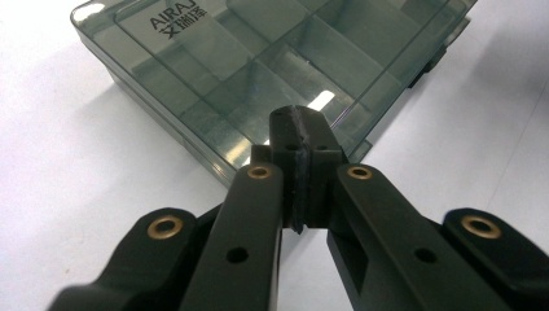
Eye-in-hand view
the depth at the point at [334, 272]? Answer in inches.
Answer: Around 5.8 in.
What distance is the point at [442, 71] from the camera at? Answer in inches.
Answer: Around 8.7 in.
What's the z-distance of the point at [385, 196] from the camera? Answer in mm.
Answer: Around 72 mm.
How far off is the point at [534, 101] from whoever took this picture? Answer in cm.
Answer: Around 22.8 cm.
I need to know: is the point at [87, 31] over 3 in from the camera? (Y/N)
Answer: Y.
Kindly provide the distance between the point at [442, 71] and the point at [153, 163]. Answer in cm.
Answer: Around 22.1 cm.
